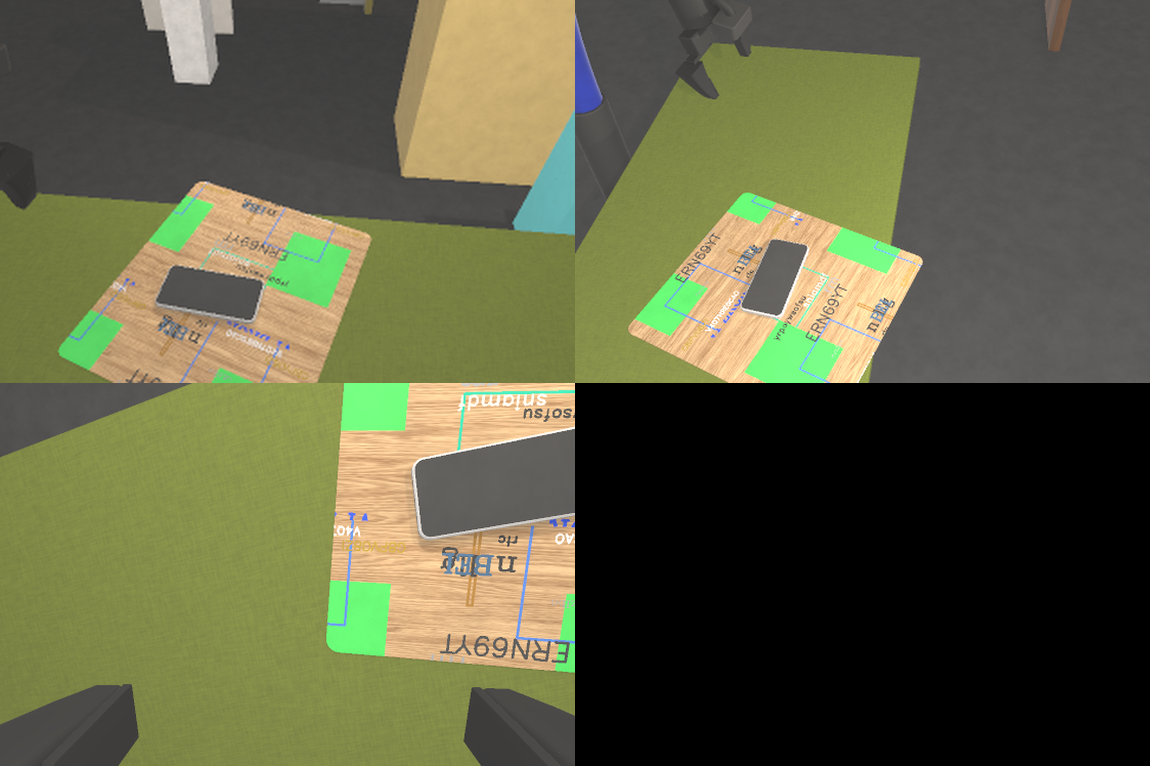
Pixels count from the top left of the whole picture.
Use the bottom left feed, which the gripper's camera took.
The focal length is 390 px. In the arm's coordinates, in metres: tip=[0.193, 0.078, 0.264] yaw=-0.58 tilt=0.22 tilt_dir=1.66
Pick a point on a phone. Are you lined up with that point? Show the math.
Phone: pixel (508, 483)
Going straight down, the gripper lands at: (339, 616)
Error right in the picture: about 0.139 m
Error up in the picture: about 0.115 m
Picture right, in the arm's axes = (cos(yaw), sin(yaw)) = (cos(-0.58), sin(-0.58)) = (0.836, -0.548)
Picture up, in the arm's axes = (-sin(yaw), cos(yaw)) = (0.548, 0.836)
Move = error right * picture right + error up * picture up = 0.139 * (0.836, -0.548) + 0.115 * (0.548, 0.836) = (0.179, 0.020) m
New position = tip + move = (0.193, 0.078) + (0.179, 0.020) = (0.372, 0.098) m
Distance to move = sqrt(0.179^2 + 0.020^2) = 0.180 m
Lined up (within 0.02 m)? 0.180 >= 0.02, so no
